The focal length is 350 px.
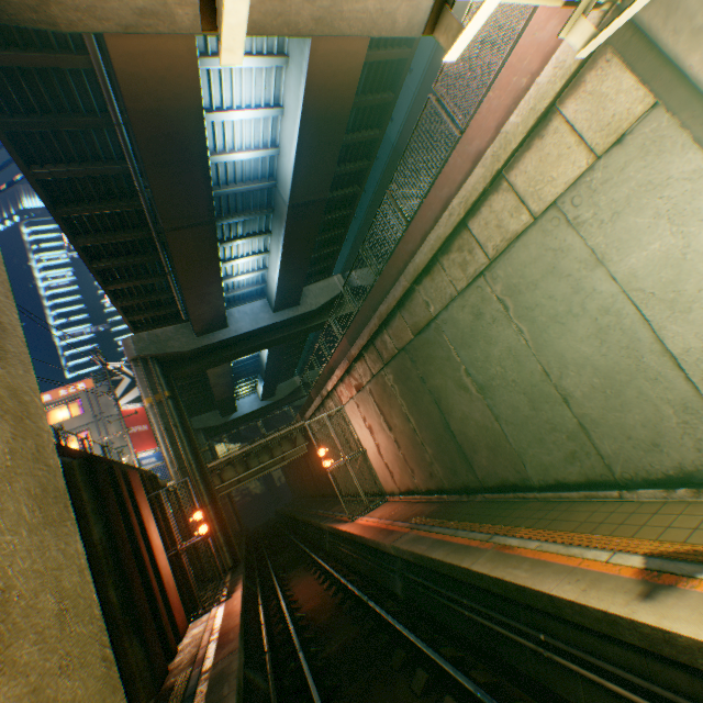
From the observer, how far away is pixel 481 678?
5.46 metres

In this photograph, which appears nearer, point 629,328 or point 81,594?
point 81,594

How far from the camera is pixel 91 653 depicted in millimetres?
2699

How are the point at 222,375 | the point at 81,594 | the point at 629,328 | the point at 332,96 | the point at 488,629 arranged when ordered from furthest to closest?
the point at 222,375 > the point at 332,96 > the point at 488,629 > the point at 629,328 > the point at 81,594

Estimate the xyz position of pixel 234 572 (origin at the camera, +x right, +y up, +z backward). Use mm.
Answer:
(-6022, -11393, -18094)

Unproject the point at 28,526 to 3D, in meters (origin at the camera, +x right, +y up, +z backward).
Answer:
(-2.34, -1.27, -2.54)

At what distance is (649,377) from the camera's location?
17.3 feet

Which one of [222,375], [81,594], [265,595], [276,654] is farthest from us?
[222,375]

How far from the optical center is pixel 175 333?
23.2 m

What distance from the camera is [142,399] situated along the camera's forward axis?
112 ft

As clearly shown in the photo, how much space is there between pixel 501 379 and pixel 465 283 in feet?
7.52

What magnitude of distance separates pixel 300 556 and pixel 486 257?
1974cm

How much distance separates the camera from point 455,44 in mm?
2766

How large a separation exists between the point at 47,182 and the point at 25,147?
1391 millimetres

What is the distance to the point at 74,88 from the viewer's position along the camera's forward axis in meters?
10.2

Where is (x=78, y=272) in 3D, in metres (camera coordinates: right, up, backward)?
(-48.66, 14.00, -62.66)

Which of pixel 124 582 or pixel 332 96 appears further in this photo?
pixel 332 96

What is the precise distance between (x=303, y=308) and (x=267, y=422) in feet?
150

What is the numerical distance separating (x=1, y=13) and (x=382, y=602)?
15.9m

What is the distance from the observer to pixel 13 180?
74.9 metres

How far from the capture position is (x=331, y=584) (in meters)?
13.2

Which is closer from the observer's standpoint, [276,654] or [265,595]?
[276,654]

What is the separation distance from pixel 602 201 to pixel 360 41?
10389mm
